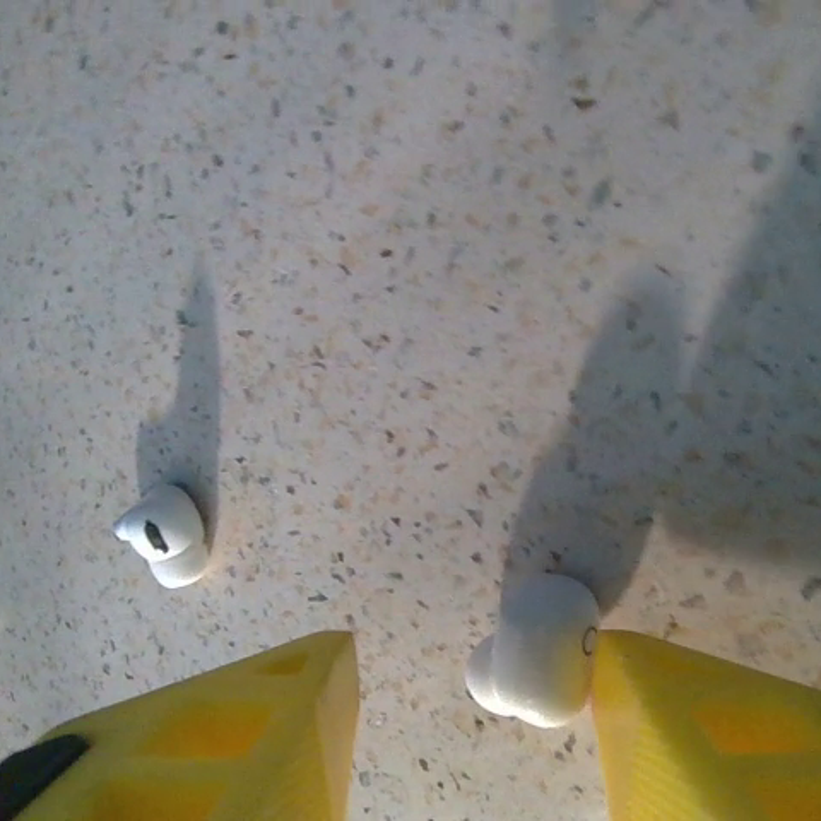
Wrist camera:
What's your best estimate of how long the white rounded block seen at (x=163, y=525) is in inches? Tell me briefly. Looks like 0.8 inches.
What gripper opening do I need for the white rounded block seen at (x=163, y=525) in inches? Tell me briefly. The white rounded block seen at (x=163, y=525): about 0.6 inches.
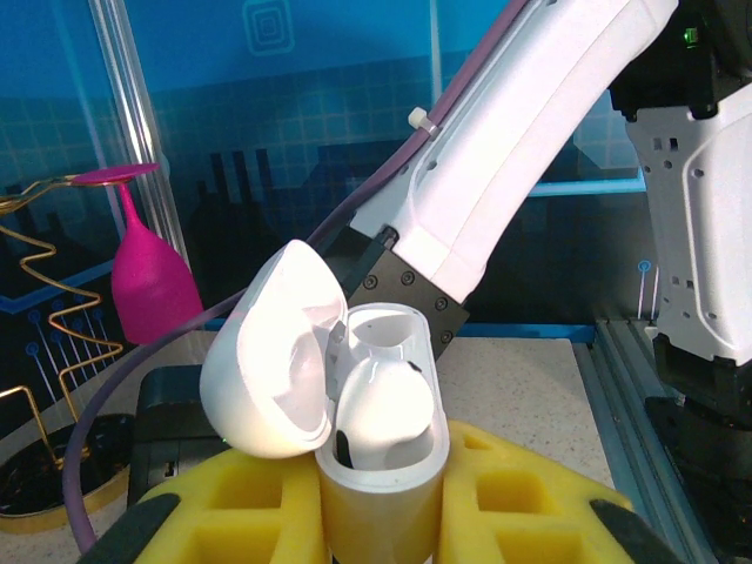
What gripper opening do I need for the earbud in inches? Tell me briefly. The earbud: about 0.6 inches.
